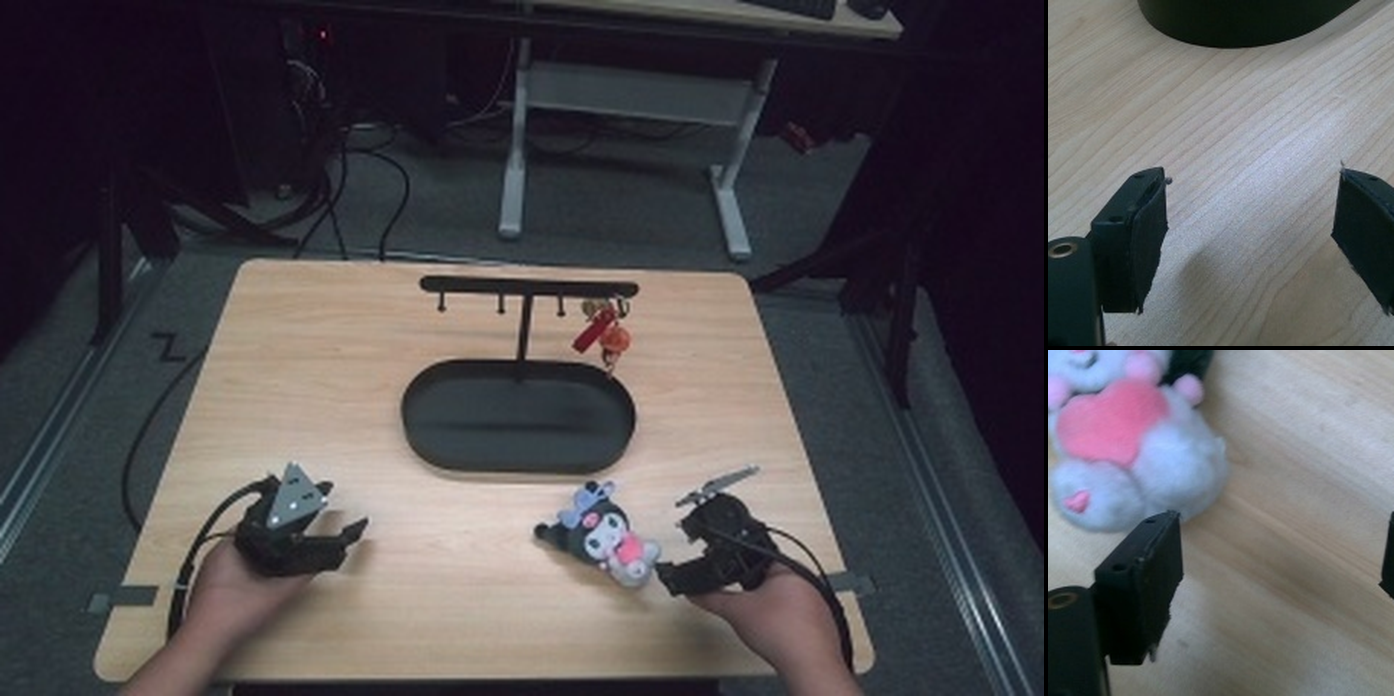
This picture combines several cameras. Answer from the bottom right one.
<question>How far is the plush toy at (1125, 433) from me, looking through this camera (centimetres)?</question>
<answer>9 centimetres</answer>
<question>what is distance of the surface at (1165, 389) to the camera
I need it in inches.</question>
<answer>4 inches</answer>
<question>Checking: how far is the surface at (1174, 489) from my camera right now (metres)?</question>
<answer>0.09 metres</answer>
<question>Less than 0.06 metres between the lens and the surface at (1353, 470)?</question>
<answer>no</answer>
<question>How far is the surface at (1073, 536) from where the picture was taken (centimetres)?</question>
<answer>14 centimetres</answer>
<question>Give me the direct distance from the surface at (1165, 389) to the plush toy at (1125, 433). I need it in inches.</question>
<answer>1 inch</answer>
